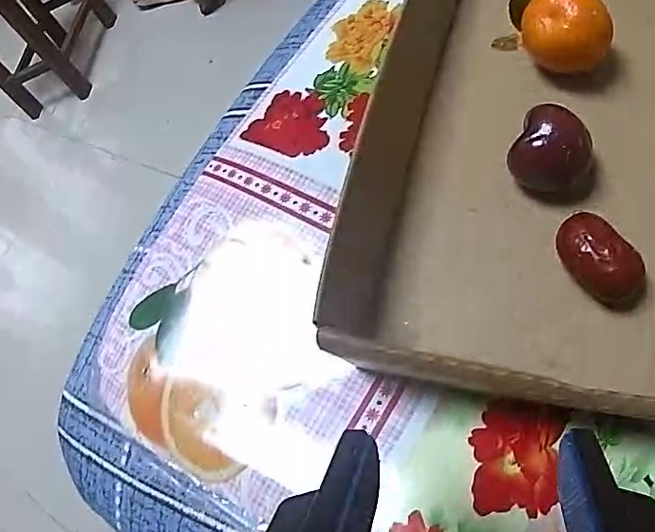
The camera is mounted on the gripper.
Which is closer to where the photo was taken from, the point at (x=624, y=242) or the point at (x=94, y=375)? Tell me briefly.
Closer: the point at (x=624, y=242)

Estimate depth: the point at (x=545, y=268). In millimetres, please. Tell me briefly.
Approximately 183 millimetres.

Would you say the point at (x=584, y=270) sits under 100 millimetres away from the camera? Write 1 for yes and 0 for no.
0

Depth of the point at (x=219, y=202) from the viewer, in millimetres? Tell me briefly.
Somewhere near 231 millimetres.

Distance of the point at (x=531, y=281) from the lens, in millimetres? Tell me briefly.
It's roughly 183 millimetres from the lens.

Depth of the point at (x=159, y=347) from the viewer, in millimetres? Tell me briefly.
It's roughly 216 millimetres from the lens.

